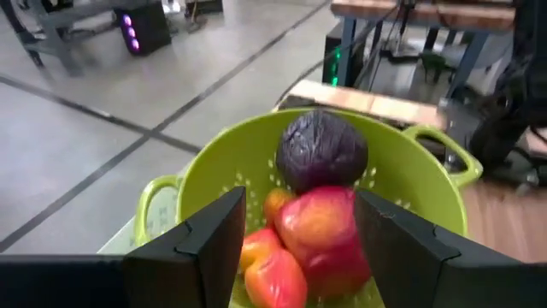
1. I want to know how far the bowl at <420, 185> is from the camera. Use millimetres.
172 millimetres
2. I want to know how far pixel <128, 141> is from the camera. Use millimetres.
2050 millimetres
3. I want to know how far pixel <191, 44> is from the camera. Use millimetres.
3520 millimetres
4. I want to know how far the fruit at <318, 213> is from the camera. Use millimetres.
142 millimetres
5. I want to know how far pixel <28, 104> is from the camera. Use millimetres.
2498 millimetres
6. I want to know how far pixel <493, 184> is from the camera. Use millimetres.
437 millimetres
